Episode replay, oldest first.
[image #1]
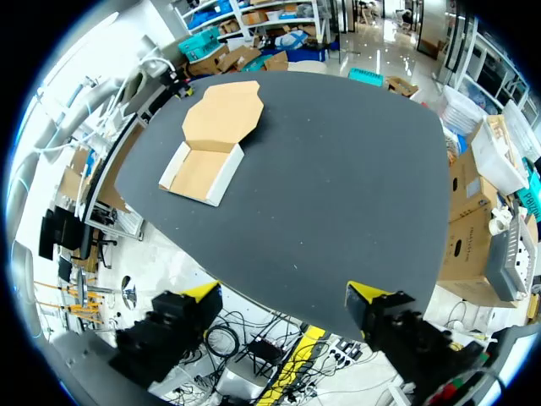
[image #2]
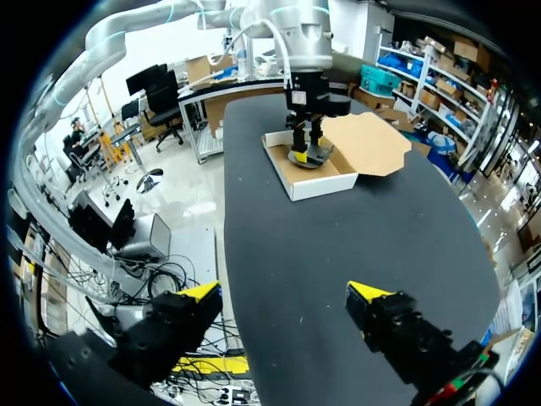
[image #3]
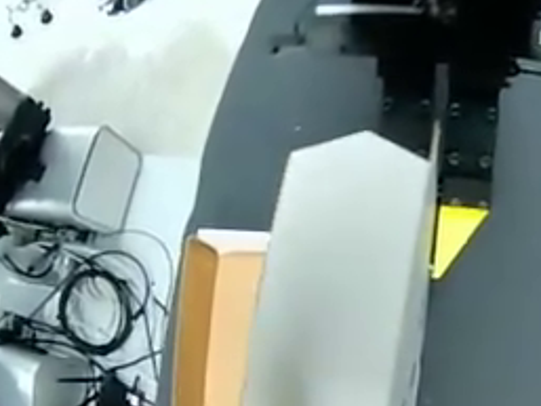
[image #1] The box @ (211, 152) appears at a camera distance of 423 millimetres.
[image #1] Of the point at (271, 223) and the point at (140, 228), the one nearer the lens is the point at (271, 223).
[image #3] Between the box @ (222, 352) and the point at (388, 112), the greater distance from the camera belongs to the box @ (222, 352).
